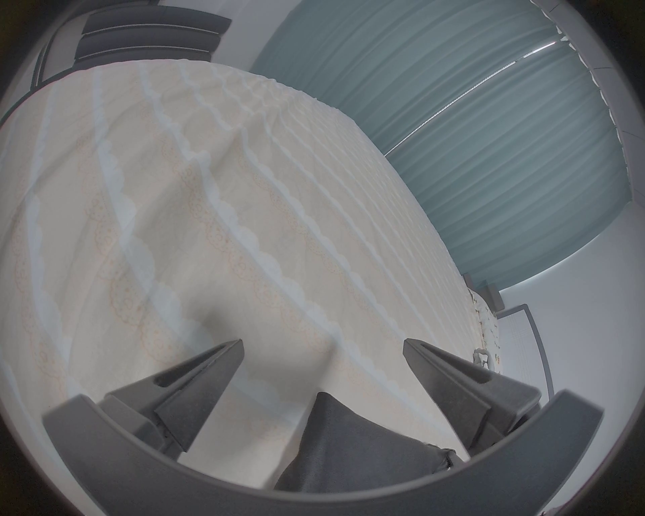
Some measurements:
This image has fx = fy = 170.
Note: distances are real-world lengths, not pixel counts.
(1) How long would a straight line from the spot at (225, 263) to the spot at (417, 330) be?
Solution: Approximately 303mm.
(2) Distance of the spot at (390, 305) relative to the spot at (181, 326)?
Solution: approx 242mm
(3) Which one is more distant from the lens: the spot at (390, 305) or the spot at (225, 263)?
Solution: The spot at (390, 305) is more distant.
(4) Camera-to-spot at (181, 326) range?
Solution: Depth: 82mm.
(5) Pick the nearer of the spot at (336, 163) and the spot at (417, 330).
Solution: The nearer one is the spot at (417, 330).
(6) Tell which is farther away: the spot at (424, 153) or the spot at (268, 401).
Solution: the spot at (424, 153)
